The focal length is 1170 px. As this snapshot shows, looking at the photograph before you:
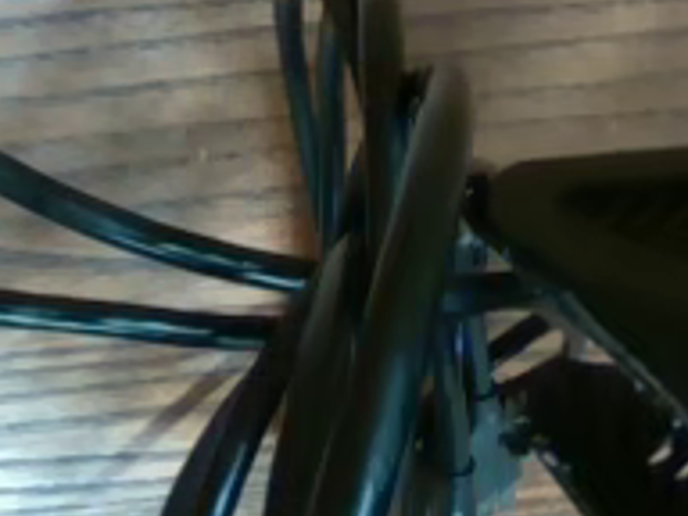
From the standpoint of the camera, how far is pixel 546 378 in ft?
0.640

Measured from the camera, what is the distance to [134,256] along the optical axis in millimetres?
221

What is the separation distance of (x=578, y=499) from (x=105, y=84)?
109 mm

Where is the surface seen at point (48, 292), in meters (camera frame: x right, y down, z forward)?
(-0.056, 0.006, 0.216)

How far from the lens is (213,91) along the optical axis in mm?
218

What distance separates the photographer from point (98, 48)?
20.7 cm

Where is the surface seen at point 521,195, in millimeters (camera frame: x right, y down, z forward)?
(25, -9, 170)

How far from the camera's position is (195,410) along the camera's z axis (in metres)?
0.236

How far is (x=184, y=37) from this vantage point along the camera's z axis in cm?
21.3

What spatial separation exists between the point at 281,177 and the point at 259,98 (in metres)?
0.016

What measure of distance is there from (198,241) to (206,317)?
16mm

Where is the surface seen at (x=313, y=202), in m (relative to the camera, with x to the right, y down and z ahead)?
(-0.006, -0.011, 0.231)

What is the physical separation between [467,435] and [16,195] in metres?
0.093

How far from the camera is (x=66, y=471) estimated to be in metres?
0.228

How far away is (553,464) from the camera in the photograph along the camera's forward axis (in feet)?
0.600

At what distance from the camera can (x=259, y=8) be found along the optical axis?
0.217m
